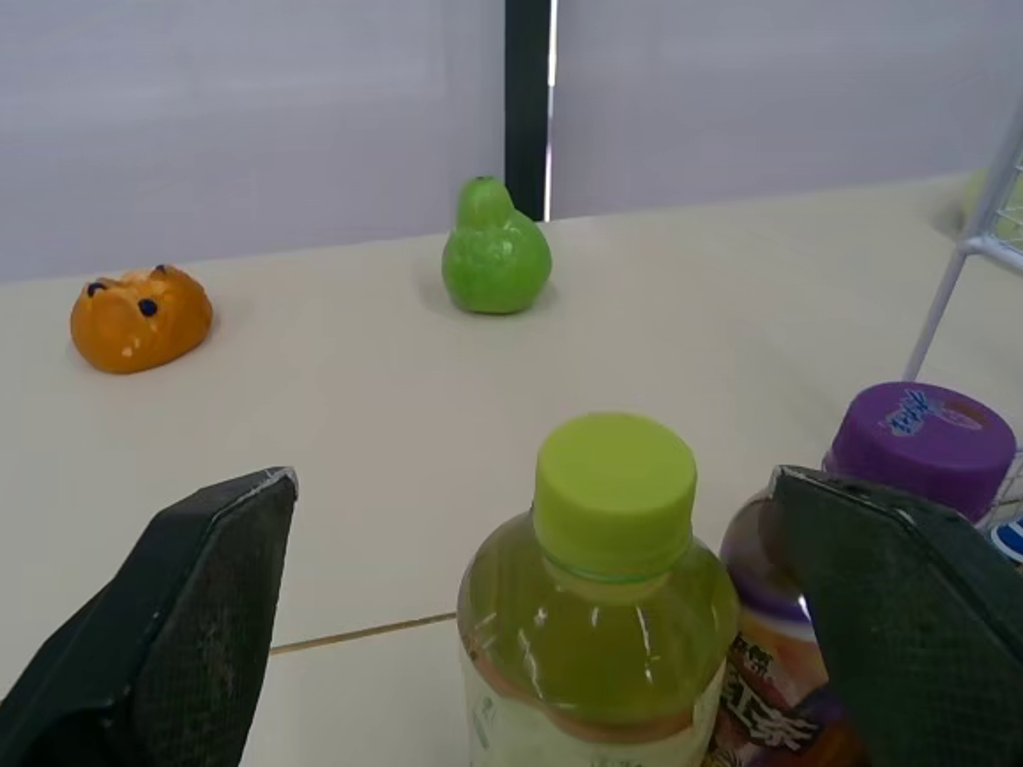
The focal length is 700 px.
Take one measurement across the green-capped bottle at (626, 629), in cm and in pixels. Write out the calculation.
Real span ≈ 5.7 cm
Edges: (458, 629), (735, 629)
Apparent span = 735 - 458 = 277 px
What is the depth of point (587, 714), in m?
0.130
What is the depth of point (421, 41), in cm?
64.7
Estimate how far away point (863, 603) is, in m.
0.079
